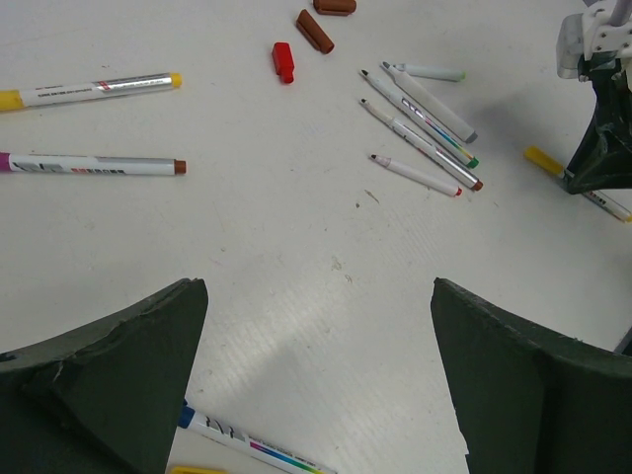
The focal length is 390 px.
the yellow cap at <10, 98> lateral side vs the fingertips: left
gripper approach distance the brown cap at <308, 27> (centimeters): 28
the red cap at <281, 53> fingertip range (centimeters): 24
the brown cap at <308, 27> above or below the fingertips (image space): above
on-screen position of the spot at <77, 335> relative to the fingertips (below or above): below
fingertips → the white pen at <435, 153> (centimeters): 24
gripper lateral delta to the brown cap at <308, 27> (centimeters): 1 to the left
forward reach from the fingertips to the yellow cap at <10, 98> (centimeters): 13
